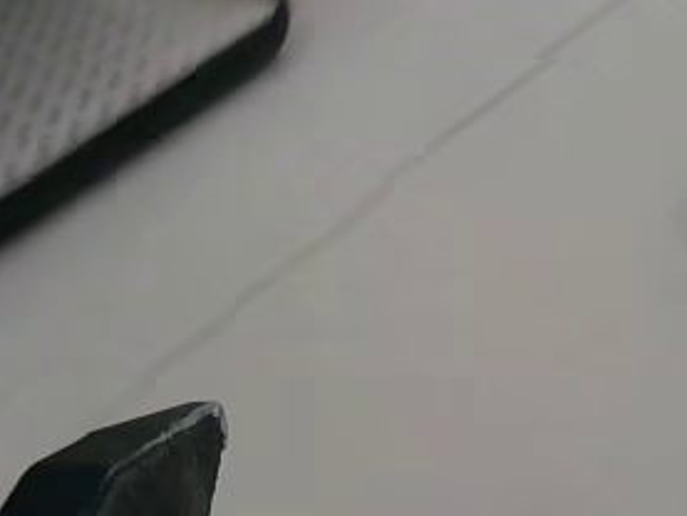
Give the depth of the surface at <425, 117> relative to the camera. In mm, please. Approximately 375 mm.
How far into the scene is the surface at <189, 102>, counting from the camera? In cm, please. Approximately 39.2 cm.
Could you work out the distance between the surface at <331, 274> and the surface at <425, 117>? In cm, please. Approximately 8.4 cm.
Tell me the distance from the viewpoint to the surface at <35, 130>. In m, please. Approximately 0.393 m.
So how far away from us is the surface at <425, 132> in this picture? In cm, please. Approximately 36.8 cm.
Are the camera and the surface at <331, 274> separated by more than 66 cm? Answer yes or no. No.
